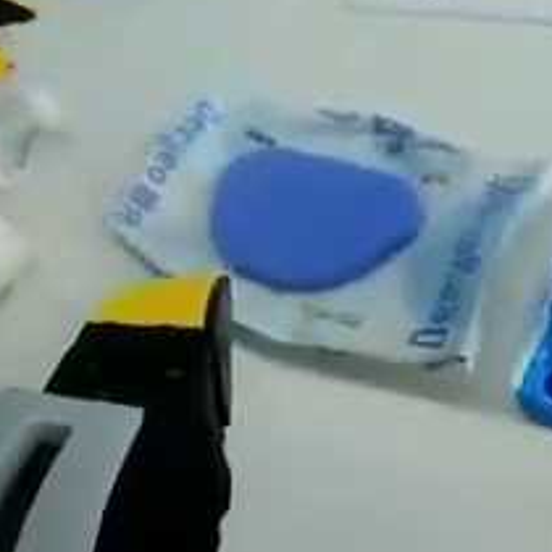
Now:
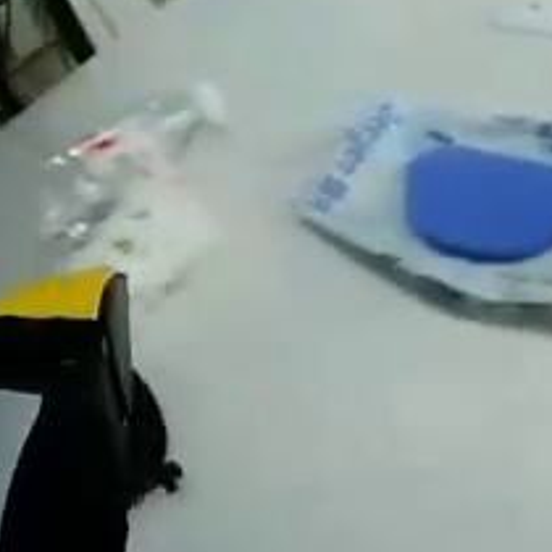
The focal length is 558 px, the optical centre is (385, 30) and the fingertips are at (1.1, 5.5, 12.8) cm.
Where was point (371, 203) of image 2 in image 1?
[181, 217]
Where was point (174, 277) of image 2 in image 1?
out of view
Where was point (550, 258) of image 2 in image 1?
[363, 288]
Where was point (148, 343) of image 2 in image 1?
out of view
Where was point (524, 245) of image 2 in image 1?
[332, 271]
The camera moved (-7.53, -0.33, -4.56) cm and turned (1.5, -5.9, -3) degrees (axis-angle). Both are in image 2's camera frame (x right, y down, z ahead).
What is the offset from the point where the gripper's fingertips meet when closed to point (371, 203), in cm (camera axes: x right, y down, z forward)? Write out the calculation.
Match in image 1: (181, 217)
Lens distortion: too large to triangulate
Estimated depth ≈ 31.8 cm
Right of the camera ≈ -0.8 cm
Down from the camera ≈ 10.3 cm
Offset = (right, down, depth) - fingertips = (-0.8, 10.3, 31.8) - (1.1, 5.5, 12.8) = (-1.9, 4.8, 19.0) cm
Between the fingers? no
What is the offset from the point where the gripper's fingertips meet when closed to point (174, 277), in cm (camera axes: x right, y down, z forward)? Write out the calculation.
Match in image 1: out of view, so can't triangulate
Estimated depth ≈ 28.3 cm
Right of the camera ≈ -12.2 cm
Down from the camera ≈ 14.3 cm
Offset = (right, down, depth) - fingertips = (-12.2, 14.3, 28.3) - (1.1, 5.5, 12.8) = (-13.3, 8.8, 15.5) cm
Between the fingers? no
